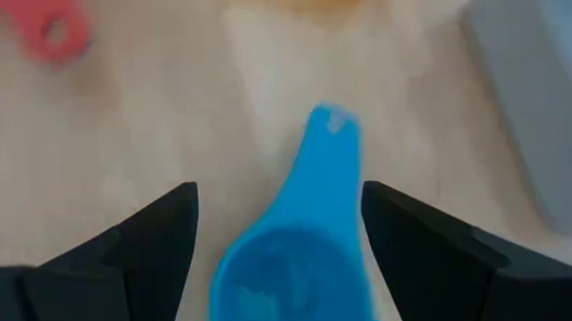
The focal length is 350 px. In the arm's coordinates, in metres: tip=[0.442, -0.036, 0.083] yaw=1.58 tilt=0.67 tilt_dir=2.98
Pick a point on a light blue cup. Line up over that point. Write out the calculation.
Light blue cup: pixel (297, 265)
Where the gripper would land: (242, 215)
Offset right in the image ≈ 0.024 m
Offset up in the image ≈ -0.024 m
Image right, in the arm's axes = (cos(yaw), sin(yaw)) = (cos(1.58), sin(1.58)) = (-0.009, 1.000)
Image up, in the arm's axes = (-sin(yaw), cos(yaw)) = (-1.000, -0.009)
Move = offset right * image right + offset up * image up = 0.024 * (-0.009, 1.000) + (-0.024) * (-1.000, -0.009) = (0.024, 0.024) m
Target = tip + move = (0.442, -0.036) + (0.024, 0.024) = (0.466, -0.012) m
Distance to move = sqrt(0.024^2 + 0.024^2) = 0.034 m
Already lined up (within 0.02 m)? 0.034 >= 0.02, so no
